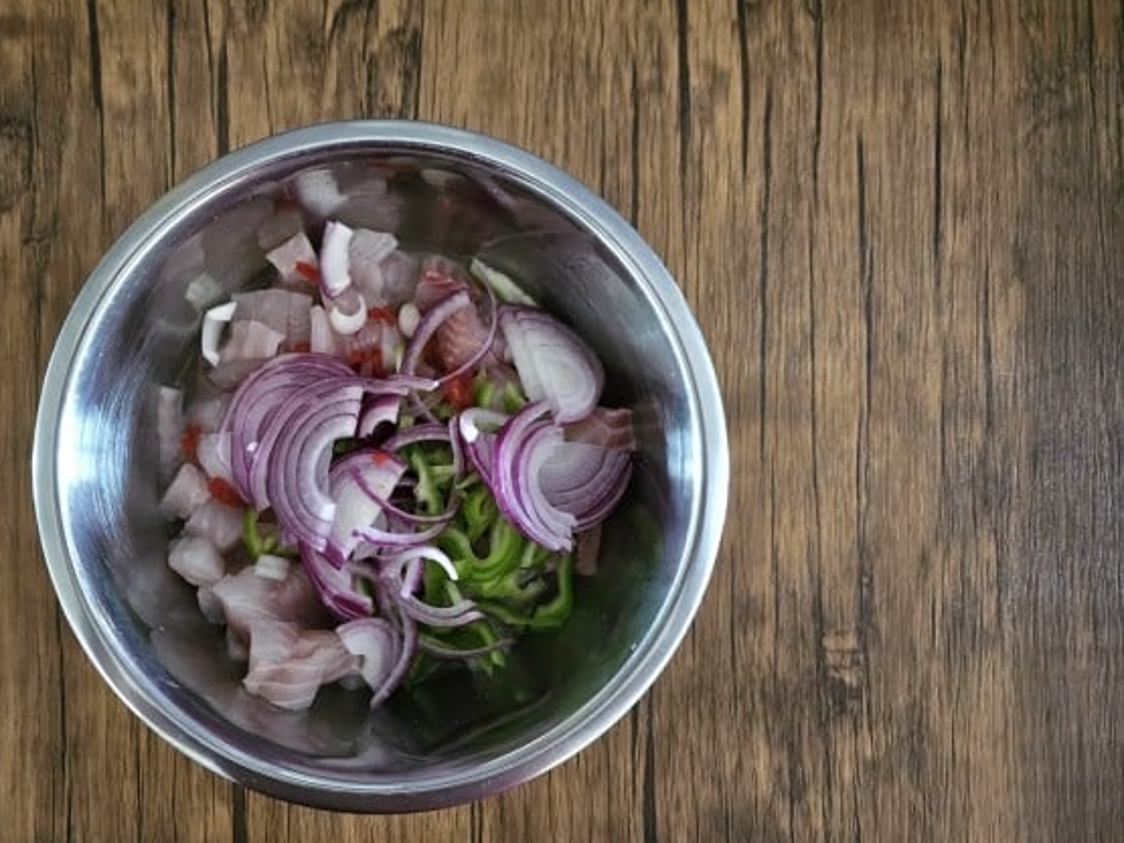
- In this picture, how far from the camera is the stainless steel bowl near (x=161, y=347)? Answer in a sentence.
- The range from the camera to the stainless steel bowl near (x=161, y=347) is 0.699 metres.
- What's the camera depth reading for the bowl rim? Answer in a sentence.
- The z-distance from the camera to the bowl rim is 0.643 metres.
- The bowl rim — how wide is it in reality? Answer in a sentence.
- The bowl rim measures 0.215 metres across.
